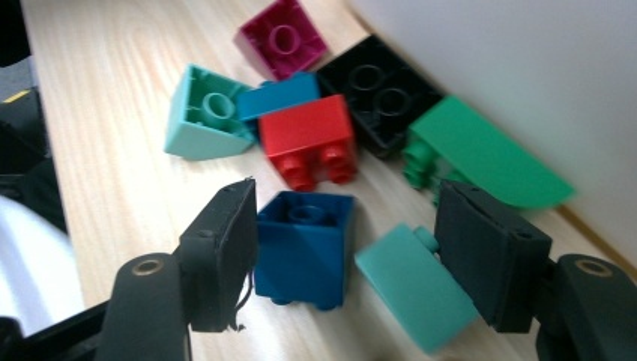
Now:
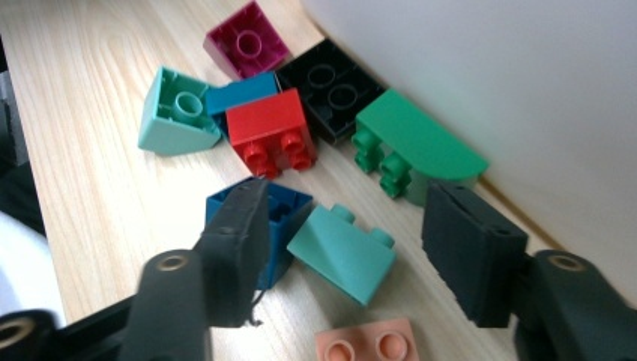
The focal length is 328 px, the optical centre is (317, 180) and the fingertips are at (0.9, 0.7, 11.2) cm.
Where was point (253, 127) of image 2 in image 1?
[291, 137]
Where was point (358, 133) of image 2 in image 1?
[411, 145]
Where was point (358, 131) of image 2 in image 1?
[411, 144]
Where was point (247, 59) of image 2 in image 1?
[281, 55]
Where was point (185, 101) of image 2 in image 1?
[215, 102]
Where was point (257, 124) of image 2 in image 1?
[296, 134]
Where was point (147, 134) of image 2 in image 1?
[175, 138]
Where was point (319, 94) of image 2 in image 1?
[363, 97]
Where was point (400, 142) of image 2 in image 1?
[462, 157]
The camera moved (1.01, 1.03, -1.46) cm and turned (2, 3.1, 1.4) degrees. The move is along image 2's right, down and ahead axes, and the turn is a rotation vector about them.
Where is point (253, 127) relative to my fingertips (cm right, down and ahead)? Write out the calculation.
In image 1: (291, 137)
Lens distortion: small
With the camera's turn undone = (291, 137) rotated by (-2, -3.1, -1.4) degrees = (272, 149)
Disparity in y = 149 - 127 = 22 px
Pixels from centre = 149 - 180 = -31 px
Depth = (focal length · move down - pixels from centre · move ahead) / disparity = (328 · 1.03 - (-31) · (-1.46)) / 22 = (337.84 - 45.26) / 22 = 292.58 / 22 = 13.3 cm
Right of the camera = (x - centre x) · depth / focal length = (253 - 317) · 13.3 / 328 = -2.6 cm
Down from the camera = (y - centre y) · depth / focal length = (127 - 180) · 13.3 / 328 = -2.1 cm
From the fingertips = (right, down, depth) - fingertips = (-2.6, -2.1, 13.3) - (0.9, 0.7, 11.2) = (-3.5, -2.8, 2.1) cm
Between the fingers? no
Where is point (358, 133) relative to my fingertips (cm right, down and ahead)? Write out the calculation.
In image 1: (411, 145)
Lens distortion: small
With the camera's turn undone = (411, 145) rotated by (-2, -3.1, -1.4) degrees = (391, 155)
Disparity in x = 391 - 358 = 33 px
Pixels from centre = 391 - 317 = 74 px
Depth = (focal length · move right - pixels from centre · move ahead) / disparity = (328 · 1.01 - 74 · (-1.46)) / 33 = (331.28 - (-108.04)) / 33 = 439.32 / 33 = 13.3 cm
Right of the camera = (x - centre x) · depth / focal length = (358 - 317) · 13.3 / 328 = 1.7 cm
Down from the camera = (y - centre y) · depth / focal length = (133 - 180) · 13.3 / 328 = -1.9 cm
From the fingertips = (right, down, depth) - fingertips = (1.7, -1.9, 13.3) - (0.9, 0.7, 11.2) = (0.8, -2.6, 2.1) cm
Between the fingers? no
